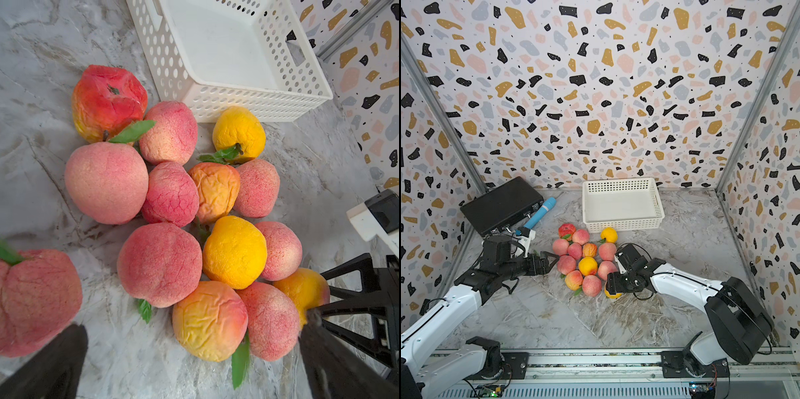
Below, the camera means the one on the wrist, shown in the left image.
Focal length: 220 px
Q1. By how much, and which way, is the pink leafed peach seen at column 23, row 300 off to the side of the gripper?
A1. Left: 103 millimetres.

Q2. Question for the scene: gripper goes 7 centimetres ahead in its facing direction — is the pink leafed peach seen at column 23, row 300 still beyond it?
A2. No.

